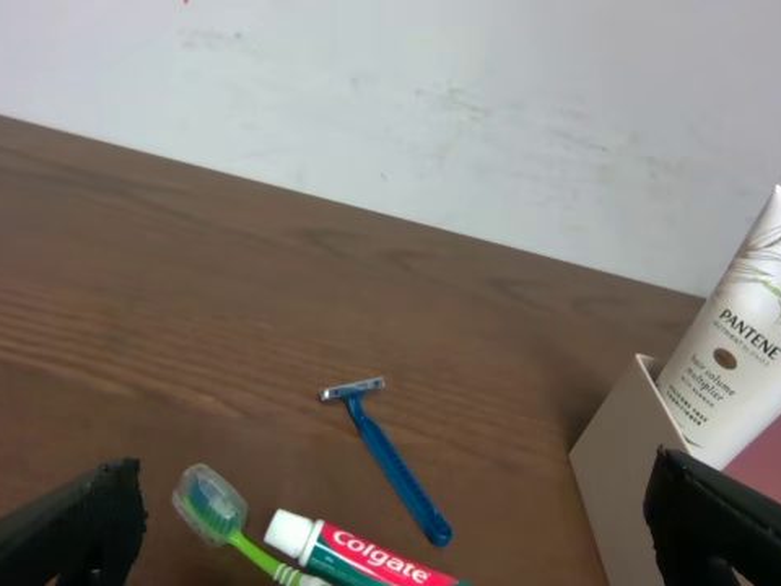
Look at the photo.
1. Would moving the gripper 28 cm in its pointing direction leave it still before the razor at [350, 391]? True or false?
False.
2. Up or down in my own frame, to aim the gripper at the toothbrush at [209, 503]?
Down.
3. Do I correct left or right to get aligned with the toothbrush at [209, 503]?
Left.
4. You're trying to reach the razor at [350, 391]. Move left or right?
Left.
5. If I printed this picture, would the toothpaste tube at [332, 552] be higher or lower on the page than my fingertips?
Lower.
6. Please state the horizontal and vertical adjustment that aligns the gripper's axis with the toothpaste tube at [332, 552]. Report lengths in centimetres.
Left: 2.3 cm, then down: 13.8 cm.
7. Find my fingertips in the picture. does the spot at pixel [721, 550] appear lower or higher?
Lower.
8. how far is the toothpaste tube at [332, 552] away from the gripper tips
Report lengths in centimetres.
16.8 cm.
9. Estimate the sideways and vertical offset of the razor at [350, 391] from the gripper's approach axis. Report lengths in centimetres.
Left: 2.2 cm, then down: 13.8 cm.
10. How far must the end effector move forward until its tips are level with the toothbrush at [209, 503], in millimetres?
105 mm.
